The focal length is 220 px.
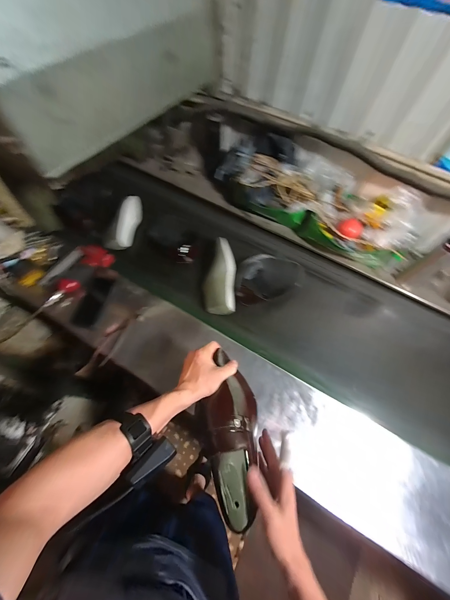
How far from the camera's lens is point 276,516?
344mm

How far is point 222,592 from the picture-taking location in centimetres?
40.3

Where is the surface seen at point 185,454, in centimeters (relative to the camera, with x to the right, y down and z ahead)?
(-20.9, 82.3, 119.1)

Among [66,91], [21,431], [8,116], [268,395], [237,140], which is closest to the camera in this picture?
[8,116]

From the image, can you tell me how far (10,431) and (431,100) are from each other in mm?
1495

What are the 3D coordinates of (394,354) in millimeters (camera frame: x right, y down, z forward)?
(764, 244, 1009)

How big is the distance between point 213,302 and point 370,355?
84.1cm

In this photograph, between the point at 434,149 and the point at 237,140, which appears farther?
the point at 237,140

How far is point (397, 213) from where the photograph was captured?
2.410 feet

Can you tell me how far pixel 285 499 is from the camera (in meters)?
0.370

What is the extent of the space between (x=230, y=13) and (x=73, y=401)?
141.9 cm

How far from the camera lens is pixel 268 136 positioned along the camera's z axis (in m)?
0.798

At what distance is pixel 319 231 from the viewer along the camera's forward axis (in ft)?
2.705

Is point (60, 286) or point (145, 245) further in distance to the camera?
point (145, 245)

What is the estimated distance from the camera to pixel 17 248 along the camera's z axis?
2.643 feet

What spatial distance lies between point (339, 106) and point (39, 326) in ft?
4.868

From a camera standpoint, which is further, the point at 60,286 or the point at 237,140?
the point at 237,140

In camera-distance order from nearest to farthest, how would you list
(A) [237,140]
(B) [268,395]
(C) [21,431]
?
1. (B) [268,395]
2. (C) [21,431]
3. (A) [237,140]

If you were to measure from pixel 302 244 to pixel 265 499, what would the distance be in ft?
2.643

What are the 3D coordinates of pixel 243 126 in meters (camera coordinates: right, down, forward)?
(0.070, -0.672, 0.866)

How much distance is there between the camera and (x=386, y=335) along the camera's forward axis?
1034 millimetres

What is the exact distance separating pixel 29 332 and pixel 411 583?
193.4cm

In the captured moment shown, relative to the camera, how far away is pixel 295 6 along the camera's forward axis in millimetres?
565
